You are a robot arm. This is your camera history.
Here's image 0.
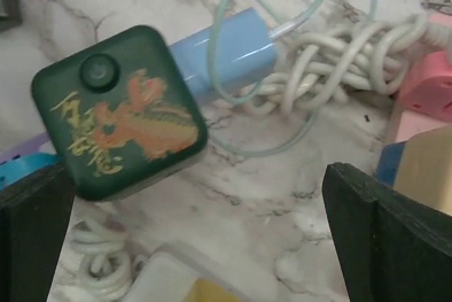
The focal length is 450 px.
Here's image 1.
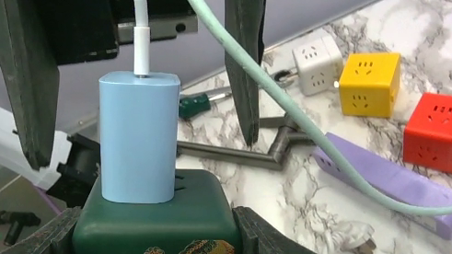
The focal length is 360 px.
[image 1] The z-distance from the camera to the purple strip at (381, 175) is fifteen inches.
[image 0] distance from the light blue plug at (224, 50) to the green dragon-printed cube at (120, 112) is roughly two inches
